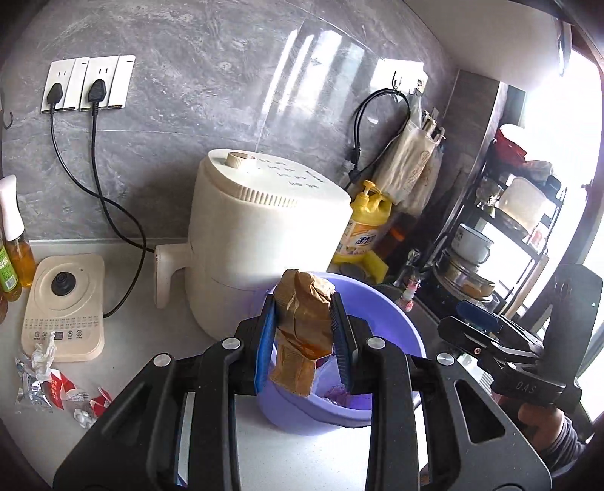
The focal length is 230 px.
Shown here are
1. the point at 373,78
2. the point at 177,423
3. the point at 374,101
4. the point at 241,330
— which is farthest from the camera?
the point at 374,101

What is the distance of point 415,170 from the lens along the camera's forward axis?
1.771 ft

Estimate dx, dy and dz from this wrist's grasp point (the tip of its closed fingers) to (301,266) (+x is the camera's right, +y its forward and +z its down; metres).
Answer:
(0.000, 0.151, -0.006)

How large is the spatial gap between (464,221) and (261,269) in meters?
0.729

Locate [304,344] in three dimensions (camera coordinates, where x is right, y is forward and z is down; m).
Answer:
(0.002, 0.120, 0.056)

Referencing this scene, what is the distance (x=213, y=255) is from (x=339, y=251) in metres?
0.410

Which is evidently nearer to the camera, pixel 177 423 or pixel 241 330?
pixel 177 423

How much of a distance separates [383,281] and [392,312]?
1.279ft

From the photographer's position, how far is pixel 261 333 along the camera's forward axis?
0.085 metres

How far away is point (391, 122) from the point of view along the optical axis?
1.698 feet

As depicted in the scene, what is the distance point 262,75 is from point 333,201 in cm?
26.8

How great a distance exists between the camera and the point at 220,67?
0.918ft

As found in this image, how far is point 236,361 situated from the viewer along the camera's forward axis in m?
0.072

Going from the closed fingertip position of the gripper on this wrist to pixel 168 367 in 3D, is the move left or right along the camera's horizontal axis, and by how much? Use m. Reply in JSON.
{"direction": "left", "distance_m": 0.045}

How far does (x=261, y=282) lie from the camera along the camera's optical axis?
0.863 ft

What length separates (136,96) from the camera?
0.236 m

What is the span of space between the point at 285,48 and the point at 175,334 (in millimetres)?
513

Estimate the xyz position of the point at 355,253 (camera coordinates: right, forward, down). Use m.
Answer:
(0.149, 0.627, 0.032)

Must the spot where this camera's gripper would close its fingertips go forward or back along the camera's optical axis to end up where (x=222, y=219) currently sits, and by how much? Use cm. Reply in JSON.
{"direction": "forward", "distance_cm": 9.5}

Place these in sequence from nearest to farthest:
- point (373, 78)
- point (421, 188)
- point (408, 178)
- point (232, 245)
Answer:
point (232, 245)
point (373, 78)
point (408, 178)
point (421, 188)

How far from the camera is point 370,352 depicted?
0.071 m

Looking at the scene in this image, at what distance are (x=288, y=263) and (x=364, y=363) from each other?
0.201m

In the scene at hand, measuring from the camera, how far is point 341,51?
0.349 metres

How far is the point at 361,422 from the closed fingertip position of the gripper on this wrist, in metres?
0.118

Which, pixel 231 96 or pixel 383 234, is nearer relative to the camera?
pixel 231 96

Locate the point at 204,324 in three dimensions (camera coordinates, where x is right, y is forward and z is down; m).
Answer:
(-0.145, 0.313, 0.123)

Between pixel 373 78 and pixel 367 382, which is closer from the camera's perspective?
pixel 367 382
